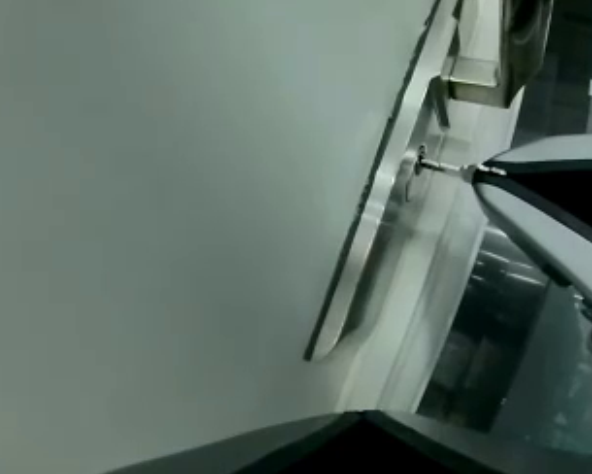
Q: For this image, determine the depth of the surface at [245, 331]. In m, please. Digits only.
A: 0.111
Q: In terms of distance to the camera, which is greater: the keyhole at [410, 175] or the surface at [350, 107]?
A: keyhole at [410, 175]
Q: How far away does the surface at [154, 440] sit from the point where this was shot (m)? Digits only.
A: 0.082
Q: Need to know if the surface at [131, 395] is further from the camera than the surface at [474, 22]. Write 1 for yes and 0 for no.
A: 0
